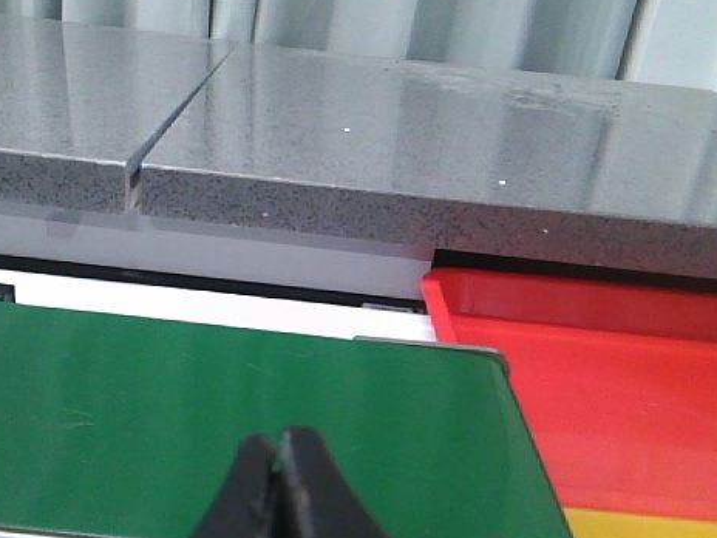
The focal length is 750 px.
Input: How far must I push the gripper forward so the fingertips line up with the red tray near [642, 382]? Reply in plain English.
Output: About 0.343m along the axis.
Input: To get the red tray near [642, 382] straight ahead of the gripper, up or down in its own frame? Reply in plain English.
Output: It's down.
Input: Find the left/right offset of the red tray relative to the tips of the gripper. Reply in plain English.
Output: 0.240m to the right, approximately.
